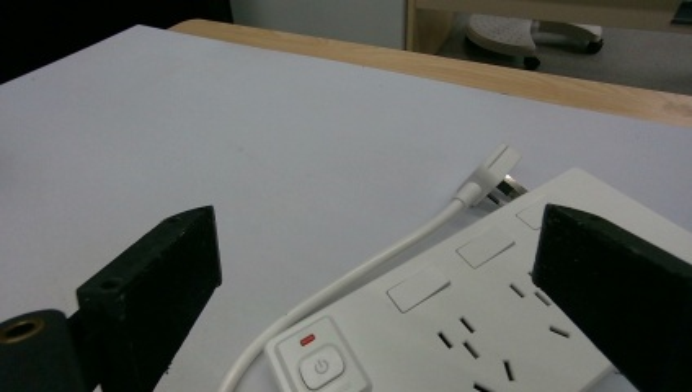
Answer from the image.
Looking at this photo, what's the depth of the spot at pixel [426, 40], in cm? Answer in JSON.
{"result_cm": 147.6}
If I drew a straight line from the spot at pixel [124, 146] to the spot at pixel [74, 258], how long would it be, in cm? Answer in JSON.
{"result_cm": 12.7}
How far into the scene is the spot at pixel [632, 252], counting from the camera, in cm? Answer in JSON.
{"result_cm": 6.8}
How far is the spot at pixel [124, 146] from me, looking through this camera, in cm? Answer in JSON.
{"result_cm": 32.3}
